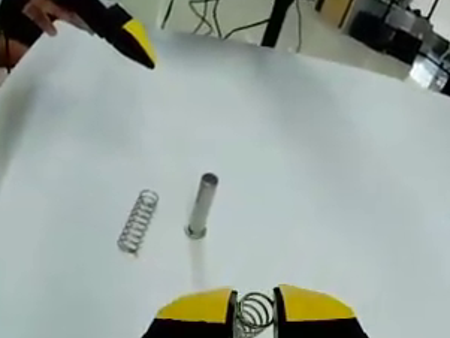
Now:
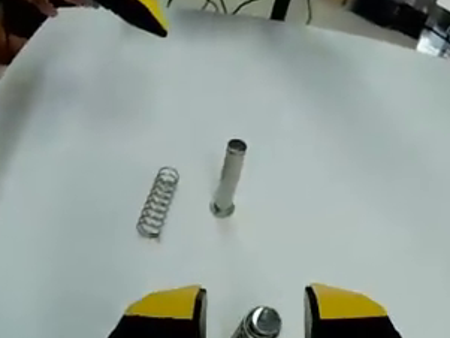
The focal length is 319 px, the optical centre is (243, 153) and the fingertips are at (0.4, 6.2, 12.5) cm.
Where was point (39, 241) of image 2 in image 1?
[31, 250]
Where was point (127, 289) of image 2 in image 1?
[108, 297]
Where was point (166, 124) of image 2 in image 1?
[150, 149]
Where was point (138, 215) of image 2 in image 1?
[120, 232]
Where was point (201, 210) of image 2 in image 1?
[176, 231]
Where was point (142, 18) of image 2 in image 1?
[133, 50]
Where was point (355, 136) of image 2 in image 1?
[329, 171]
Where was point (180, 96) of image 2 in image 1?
[165, 123]
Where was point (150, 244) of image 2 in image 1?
[128, 259]
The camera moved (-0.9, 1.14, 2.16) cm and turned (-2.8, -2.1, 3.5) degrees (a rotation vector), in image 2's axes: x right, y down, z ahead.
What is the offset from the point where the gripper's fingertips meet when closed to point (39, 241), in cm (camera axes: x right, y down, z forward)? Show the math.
In image 1: (31, 250)
Lens distortion: too large to triangulate
Depth by eye ≈ 16.1 cm
Right of the camera ≈ -12.5 cm
Down from the camera ≈ 5.4 cm
Offset = (right, down, depth) - fingertips = (-12.5, 5.4, 16.1) - (0.4, 6.2, 12.5) = (-12.9, -0.8, 3.6) cm
Would closing now pinch that exact spot? no
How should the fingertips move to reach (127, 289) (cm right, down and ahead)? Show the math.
In image 1: (108, 297)
Lens distortion: too large to triangulate
Depth by eye ≈ 15.6 cm
Right of the camera ≈ -6.4 cm
Down from the camera ≈ 7.5 cm
Offset = (right, down, depth) - fingertips = (-6.4, 7.5, 15.6) - (0.4, 6.2, 12.5) = (-6.8, 1.3, 3.1) cm
Would closing now pinch that exact spot? no
